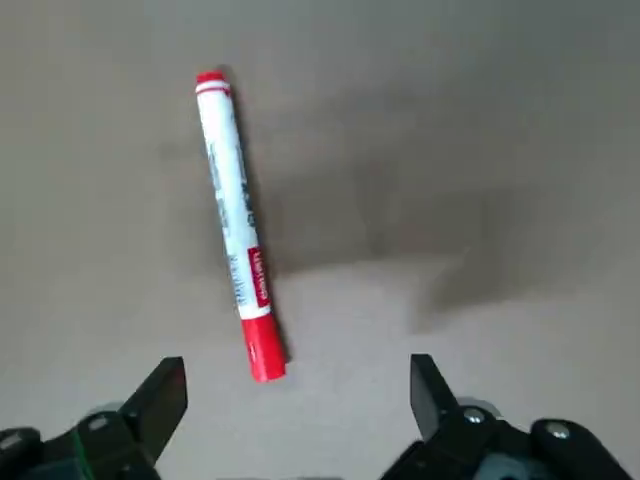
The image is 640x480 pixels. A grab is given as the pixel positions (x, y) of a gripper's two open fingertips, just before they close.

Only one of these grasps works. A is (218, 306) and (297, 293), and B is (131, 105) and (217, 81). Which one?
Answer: A

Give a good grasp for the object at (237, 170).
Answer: [[208, 234], [279, 220]]

